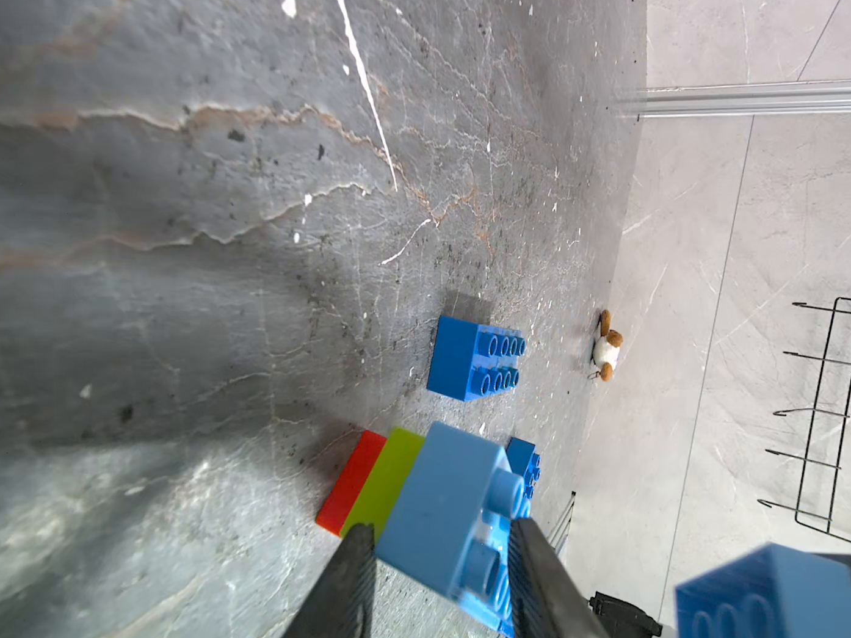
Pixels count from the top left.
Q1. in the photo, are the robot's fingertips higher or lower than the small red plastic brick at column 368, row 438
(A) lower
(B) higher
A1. (A)

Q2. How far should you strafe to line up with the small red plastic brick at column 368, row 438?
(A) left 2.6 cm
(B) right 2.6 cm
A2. (A)

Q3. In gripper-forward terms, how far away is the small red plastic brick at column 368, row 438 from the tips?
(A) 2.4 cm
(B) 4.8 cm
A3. (B)

